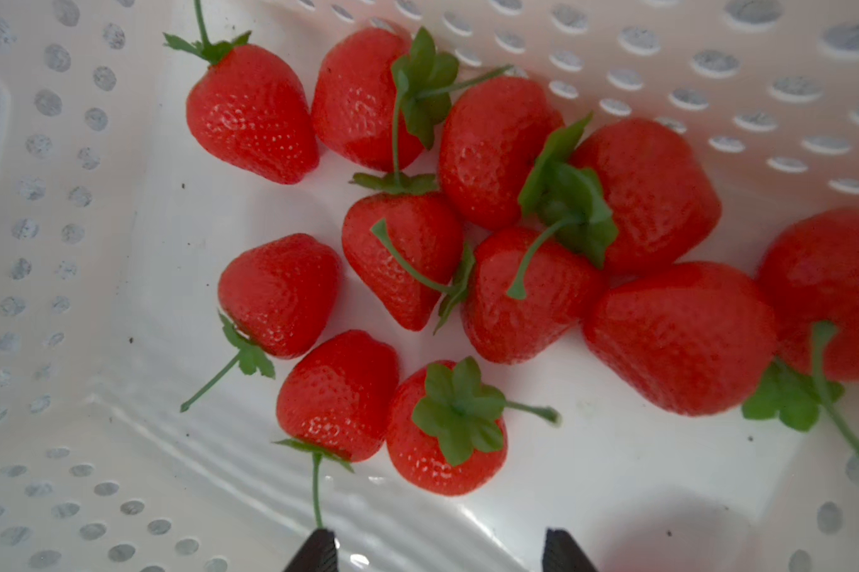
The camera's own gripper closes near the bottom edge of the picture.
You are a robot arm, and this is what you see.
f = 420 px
Question: Looking at the wrist camera feed, what's the up/down separation between the strawberries and the gripper's pointing line? Roughly is fine.
Answer: Up by 4 cm

Question: How far does the hand have to reach forward to get level with the strawberries? Roughly is fine.
Answer: 6 cm

Question: Quick one: lateral offset from the jaws to the strawberries? Roughly is fine.
Answer: Left by 1 cm

